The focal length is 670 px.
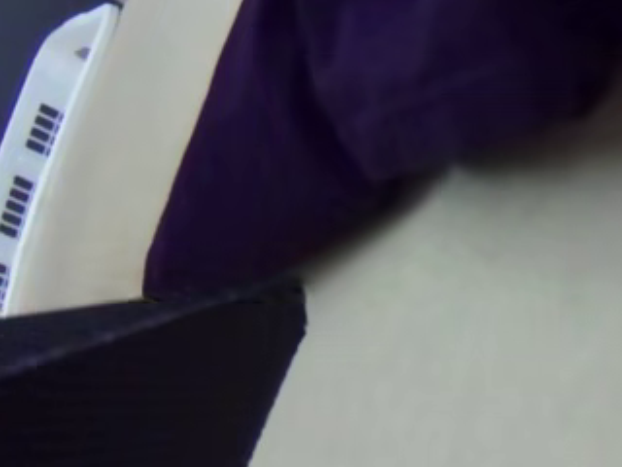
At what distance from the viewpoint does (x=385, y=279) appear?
0.26m

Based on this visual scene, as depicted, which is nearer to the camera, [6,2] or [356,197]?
[356,197]

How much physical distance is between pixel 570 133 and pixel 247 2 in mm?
138

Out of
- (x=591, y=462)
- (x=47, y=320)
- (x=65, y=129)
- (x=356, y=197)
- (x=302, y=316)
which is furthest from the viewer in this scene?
(x=65, y=129)

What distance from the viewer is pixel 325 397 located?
272 millimetres

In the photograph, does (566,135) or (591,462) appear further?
(566,135)

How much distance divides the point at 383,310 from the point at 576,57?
0.410ft

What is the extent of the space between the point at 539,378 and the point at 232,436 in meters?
0.14

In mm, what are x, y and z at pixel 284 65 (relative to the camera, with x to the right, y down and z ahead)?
(-11, -61, 241)

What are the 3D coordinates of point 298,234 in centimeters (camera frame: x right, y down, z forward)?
(-0.5, 0.0, 27.7)

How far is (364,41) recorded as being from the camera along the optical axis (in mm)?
203

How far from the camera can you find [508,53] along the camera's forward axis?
0.17 meters

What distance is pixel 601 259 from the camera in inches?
7.53

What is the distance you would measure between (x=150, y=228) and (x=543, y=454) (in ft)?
1.08

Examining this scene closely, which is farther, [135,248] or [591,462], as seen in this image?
[135,248]

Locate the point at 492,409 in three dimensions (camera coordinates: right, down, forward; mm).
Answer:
(56, 59, 208)

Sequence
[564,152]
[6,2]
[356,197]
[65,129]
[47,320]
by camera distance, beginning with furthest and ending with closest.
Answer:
[6,2]
[65,129]
[356,197]
[564,152]
[47,320]

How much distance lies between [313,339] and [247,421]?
19.2 cm

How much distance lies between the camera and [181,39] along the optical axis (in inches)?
20.98

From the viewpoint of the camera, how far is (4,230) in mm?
1051

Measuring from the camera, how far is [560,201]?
0.686ft

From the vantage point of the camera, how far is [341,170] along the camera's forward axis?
25.0 centimetres

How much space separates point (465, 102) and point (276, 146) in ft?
0.29
